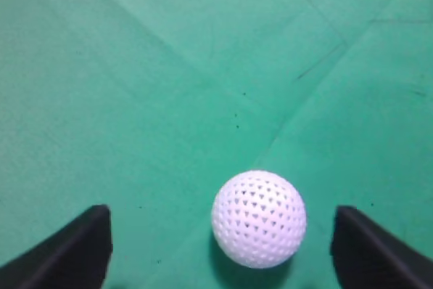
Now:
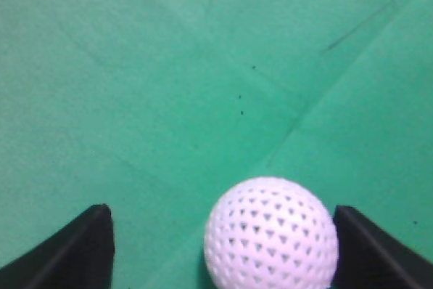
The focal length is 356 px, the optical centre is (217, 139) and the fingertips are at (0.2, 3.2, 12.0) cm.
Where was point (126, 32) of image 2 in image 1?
[153, 73]
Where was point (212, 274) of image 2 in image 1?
[217, 238]
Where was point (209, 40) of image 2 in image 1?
[212, 76]
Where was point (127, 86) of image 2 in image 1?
[154, 111]
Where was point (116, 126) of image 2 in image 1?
[147, 140]
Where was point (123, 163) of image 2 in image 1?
[153, 167]
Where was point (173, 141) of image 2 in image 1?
[188, 150]
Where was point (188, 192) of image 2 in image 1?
[200, 186]
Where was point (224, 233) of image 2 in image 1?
[224, 207]
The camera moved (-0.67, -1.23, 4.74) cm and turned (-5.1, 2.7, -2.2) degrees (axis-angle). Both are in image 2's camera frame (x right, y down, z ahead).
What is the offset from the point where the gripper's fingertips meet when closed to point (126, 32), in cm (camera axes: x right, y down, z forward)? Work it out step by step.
In image 1: (153, 73)
Lens distortion: small
With the camera's turn undone = (153, 73) rotated by (5.1, -2.7, 2.2) degrees = (137, 36)
Shift in x = 137 - 126 = 11 px
Pixels from centre = 137 - 217 = -80 px
Depth = (focal length × move right - pixels from centre × move ahead) / shift = (356 × (-0.67) - (-80) × 4.74) / 11 = (-238.52 - (-379.2)) / 11 = 140.68 / 11 = 12.8 cm
Right of the camera = (x - centre x) × depth / focal length = (126 - 217) × 12.8 / 356 = -3.3 cm
Down from the camera = (y - centre y) × depth / focal length = (32 - 139) × 12.8 / 356 = -3.8 cm
Offset = (right, down, depth) - fingertips = (-3.3, -3.8, 12.8) - (0.2, 3.2, 12.0) = (-3.5, -7.0, 0.8) cm
Between the fingers? no
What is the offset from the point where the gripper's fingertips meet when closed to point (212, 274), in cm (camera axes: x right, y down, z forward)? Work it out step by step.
In image 1: (217, 238)
Lens distortion: small
With the camera's turn undone = (217, 238) rotated by (5.1, -2.7, 2.2) degrees = (197, 204)
Shift in y = 204 - 274 = -70 px
Pixels from centre = 204 - 139 = 65 px
Depth = (focal length × move down - pixels from centre × move ahead) / shift = (356 × (-1.23) - 65 × 4.74) / (-70) = (-437.88 - 308.1) / (-70) = -745.98 / (-70) = 10.7 cm
Right of the camera = (x - centre x) × depth / focal length = (212 - 217) × 10.7 / 356 = -0.2 cm
Down from the camera = (y - centre y) × depth / focal length = (274 - 139) × 10.7 / 356 = 4.1 cm
Offset = (right, down, depth) - fingertips = (-0.2, 4.1, 10.7) - (0.2, 3.2, 12.0) = (-0.4, 0.9, -1.3) cm
Between the fingers? yes
